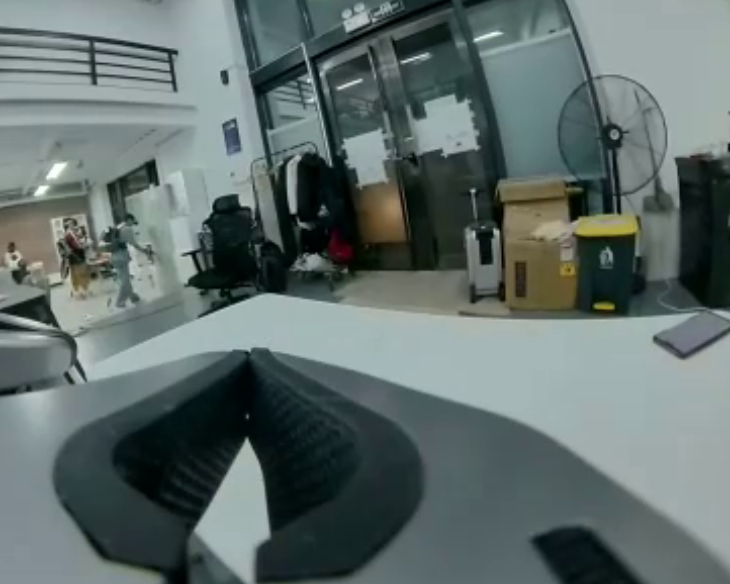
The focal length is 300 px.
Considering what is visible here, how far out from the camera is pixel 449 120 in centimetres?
264.8

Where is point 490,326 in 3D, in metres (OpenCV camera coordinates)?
(0.248, 0.073, 0.646)

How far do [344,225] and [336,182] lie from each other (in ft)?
1.478

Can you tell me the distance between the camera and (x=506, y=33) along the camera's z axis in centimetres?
214.8

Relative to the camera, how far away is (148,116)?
9.024 feet

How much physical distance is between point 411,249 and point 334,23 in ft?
8.807

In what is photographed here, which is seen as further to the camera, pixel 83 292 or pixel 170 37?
pixel 83 292

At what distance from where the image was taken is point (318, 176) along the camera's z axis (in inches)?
114.35

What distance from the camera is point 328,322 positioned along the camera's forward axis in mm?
761

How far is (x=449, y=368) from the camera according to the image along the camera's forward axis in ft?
1.795

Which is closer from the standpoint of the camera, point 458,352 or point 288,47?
point 458,352

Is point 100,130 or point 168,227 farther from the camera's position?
point 168,227

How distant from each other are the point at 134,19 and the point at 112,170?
2.968 metres

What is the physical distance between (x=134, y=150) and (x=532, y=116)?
589.4 cm

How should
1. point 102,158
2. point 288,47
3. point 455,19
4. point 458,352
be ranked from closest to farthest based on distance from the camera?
point 458,352 → point 455,19 → point 288,47 → point 102,158

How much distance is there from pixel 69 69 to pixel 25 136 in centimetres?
103.2

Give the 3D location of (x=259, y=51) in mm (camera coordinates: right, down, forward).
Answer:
(-1205, -3157, 3046)

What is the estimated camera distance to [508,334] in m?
0.606

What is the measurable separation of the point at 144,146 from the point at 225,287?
12.542ft

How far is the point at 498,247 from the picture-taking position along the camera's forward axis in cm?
222.9

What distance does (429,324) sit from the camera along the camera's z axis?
696mm

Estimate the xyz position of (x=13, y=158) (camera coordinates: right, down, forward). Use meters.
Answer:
(-4.876, -1.576, 2.129)

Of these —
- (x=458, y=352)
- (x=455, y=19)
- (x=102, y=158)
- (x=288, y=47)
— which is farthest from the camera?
(x=102, y=158)
